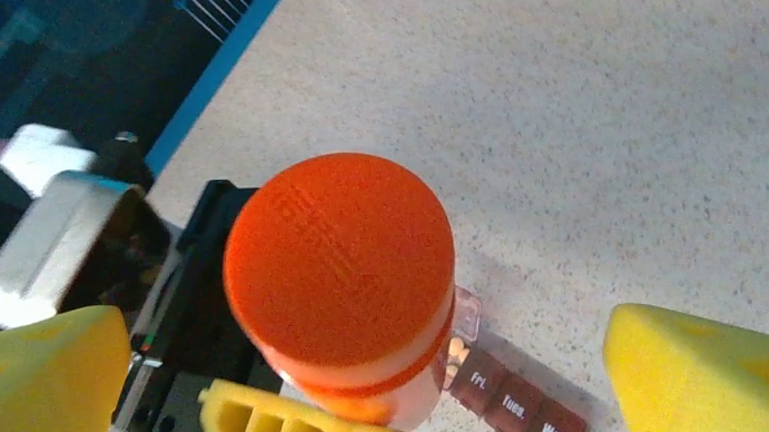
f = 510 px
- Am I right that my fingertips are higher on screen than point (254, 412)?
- Yes.
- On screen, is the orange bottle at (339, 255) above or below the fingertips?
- Above.
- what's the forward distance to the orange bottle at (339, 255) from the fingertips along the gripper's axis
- Approx. 0.013 metres.
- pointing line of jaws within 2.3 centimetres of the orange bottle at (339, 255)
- Yes.
